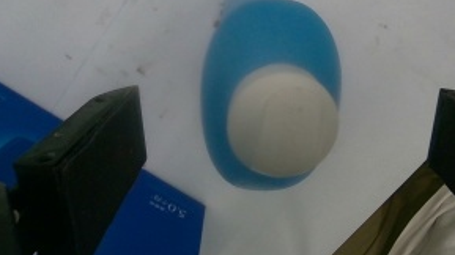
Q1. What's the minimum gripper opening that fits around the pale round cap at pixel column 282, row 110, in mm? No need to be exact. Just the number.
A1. 31

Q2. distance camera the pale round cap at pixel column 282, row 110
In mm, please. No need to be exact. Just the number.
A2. 91

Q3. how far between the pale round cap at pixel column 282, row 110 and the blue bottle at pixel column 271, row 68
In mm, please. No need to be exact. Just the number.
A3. 17

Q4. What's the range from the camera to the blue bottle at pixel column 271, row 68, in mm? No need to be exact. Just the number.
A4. 102

